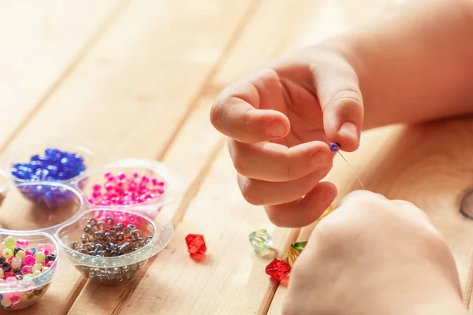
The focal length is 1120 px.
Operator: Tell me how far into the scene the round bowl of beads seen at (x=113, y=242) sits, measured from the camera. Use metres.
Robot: 0.442 m from the camera.
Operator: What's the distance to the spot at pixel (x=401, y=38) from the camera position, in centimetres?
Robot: The depth is 50.8 cm.
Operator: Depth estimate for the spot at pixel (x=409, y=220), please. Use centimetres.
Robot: Around 39.1 cm.
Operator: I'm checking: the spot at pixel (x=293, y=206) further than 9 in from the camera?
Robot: yes
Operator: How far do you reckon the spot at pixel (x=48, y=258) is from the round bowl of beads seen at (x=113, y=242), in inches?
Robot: Estimated: 1.0 in.
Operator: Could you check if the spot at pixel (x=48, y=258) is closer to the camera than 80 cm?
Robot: yes
